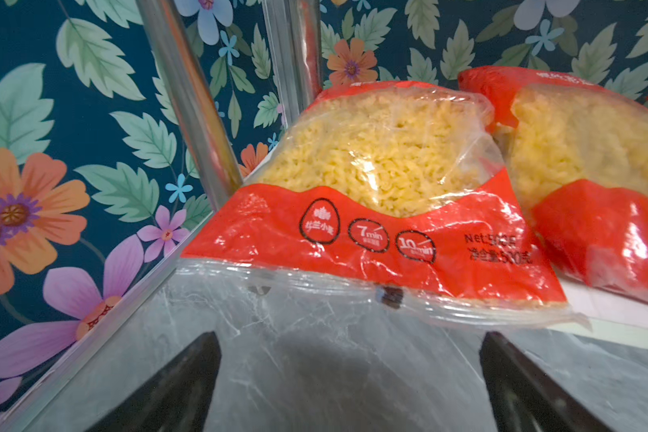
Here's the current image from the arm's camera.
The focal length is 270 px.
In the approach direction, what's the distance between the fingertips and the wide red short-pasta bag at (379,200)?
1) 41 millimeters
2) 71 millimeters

2) 71 millimeters

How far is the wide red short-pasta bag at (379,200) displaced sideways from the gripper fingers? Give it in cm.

1.7 centimeters right

